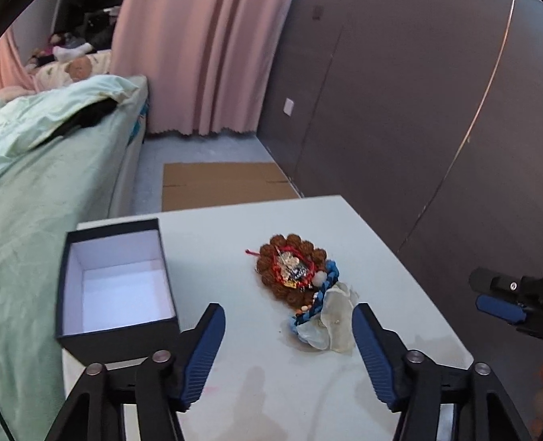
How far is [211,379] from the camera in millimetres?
174

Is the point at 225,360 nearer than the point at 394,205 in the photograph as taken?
Yes

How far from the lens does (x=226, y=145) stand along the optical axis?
1.62m

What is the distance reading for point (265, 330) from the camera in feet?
0.74

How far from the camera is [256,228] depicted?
337 millimetres

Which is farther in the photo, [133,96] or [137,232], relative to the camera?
[133,96]

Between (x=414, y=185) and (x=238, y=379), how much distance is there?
70.2 cm

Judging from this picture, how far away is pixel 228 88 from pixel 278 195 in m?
0.83

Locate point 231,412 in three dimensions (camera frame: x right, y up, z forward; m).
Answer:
(-0.035, -0.154, 0.154)

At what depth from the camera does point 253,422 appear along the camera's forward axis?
14.9cm

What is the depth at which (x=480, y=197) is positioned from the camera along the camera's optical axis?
17.83 inches

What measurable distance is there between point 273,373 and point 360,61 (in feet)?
3.42

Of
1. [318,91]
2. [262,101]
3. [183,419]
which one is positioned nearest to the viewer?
[183,419]

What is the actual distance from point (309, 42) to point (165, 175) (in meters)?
1.06

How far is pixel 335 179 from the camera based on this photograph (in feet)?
3.33

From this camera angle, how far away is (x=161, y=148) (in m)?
1.44

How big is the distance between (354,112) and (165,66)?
1.16 m

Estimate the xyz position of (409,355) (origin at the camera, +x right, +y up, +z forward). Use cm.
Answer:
(4.7, -4.6, 6.6)

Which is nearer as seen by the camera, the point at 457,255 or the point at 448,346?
the point at 448,346

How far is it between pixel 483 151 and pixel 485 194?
0.359ft

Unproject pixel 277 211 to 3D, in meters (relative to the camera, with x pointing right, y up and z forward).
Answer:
(0.009, 0.014, 0.378)

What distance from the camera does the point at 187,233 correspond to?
303 millimetres

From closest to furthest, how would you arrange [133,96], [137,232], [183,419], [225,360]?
1. [183,419]
2. [225,360]
3. [137,232]
4. [133,96]
